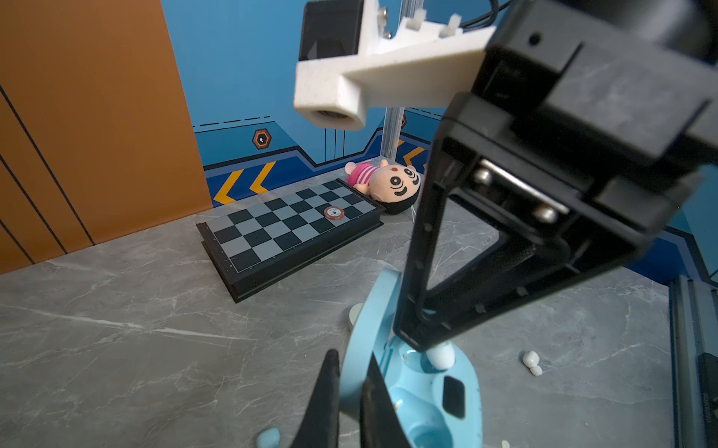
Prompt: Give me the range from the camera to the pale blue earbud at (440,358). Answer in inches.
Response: Approximately 4.2in

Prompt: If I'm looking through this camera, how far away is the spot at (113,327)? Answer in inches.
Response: Approximately 12.6in

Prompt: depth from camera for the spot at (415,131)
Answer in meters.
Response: Approximately 0.818m

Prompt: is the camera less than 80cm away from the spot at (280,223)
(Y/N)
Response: Y

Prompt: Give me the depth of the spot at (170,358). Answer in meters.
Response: Approximately 0.296m

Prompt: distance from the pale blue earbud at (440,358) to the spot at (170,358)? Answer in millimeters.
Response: Approximately 329mm

